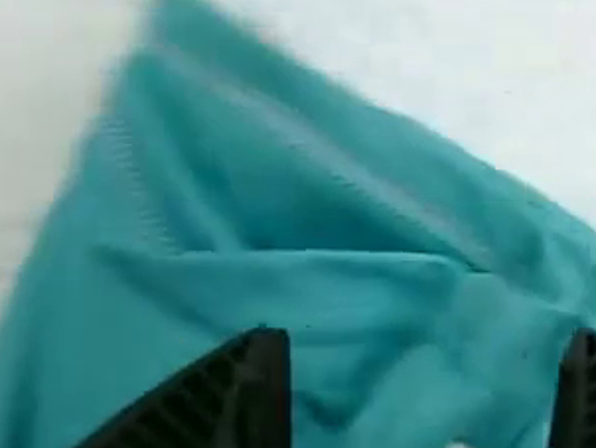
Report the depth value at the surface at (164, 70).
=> The surface at (164, 70) sits about 22cm away.
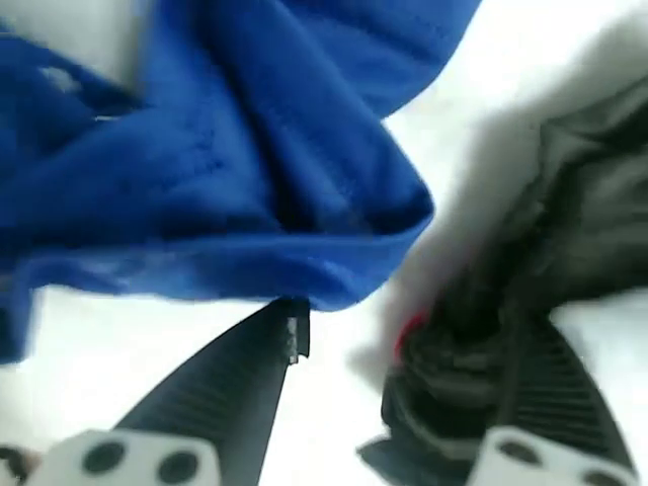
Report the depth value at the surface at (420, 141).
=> The surface at (420, 141) sits about 14cm away.
